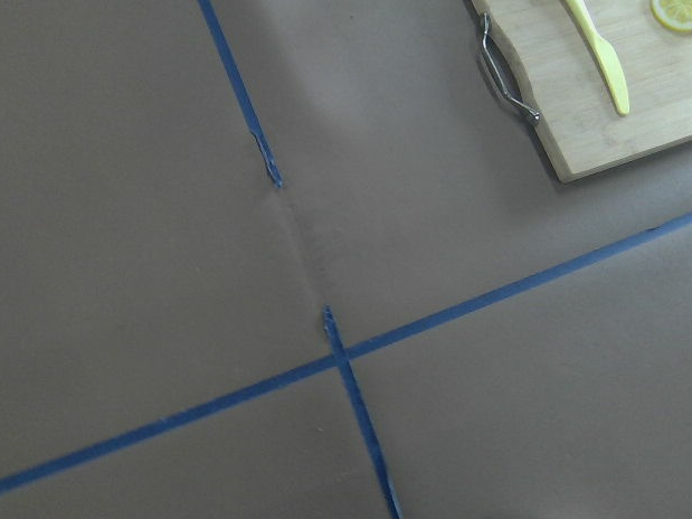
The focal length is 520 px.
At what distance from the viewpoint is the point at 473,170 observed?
0.455 meters

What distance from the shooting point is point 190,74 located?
0.443m

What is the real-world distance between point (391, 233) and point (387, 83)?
0.140 metres

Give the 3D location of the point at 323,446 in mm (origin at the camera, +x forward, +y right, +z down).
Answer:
(381, -16, 138)

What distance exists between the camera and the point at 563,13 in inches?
19.28

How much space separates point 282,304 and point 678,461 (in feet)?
1.120

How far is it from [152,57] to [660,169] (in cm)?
46.5

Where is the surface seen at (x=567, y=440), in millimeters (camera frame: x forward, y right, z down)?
(406, 174, 142)

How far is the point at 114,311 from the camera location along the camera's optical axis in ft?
1.269

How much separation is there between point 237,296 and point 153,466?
132 mm

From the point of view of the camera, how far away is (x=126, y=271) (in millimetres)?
395

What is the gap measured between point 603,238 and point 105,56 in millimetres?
453

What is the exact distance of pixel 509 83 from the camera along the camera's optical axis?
0.480m

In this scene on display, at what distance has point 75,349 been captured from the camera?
377 millimetres

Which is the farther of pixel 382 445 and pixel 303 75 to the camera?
pixel 303 75

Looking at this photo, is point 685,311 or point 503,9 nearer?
point 685,311

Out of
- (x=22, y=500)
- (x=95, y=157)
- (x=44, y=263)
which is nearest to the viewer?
(x=22, y=500)

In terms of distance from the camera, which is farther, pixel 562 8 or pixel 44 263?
pixel 562 8

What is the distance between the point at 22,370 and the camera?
0.369 m

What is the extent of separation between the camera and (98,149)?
41.6 cm

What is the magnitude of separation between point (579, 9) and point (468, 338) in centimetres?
32.9

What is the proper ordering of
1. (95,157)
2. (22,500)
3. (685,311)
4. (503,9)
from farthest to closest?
(503,9) > (685,311) > (95,157) > (22,500)

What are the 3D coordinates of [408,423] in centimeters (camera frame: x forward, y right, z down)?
(39.3, 4.7, 12.4)
